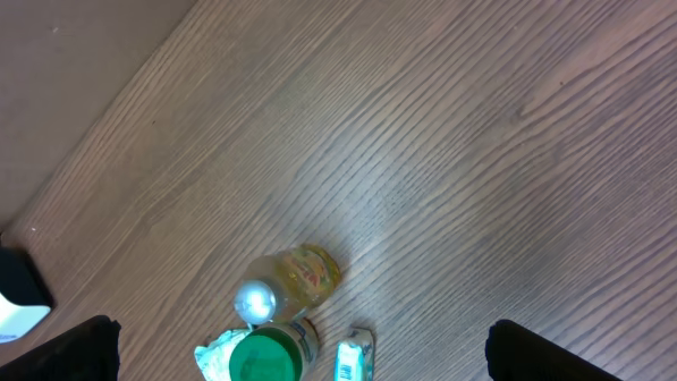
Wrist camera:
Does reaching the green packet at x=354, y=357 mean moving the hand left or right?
right
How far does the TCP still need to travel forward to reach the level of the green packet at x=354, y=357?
18.1 centimetres
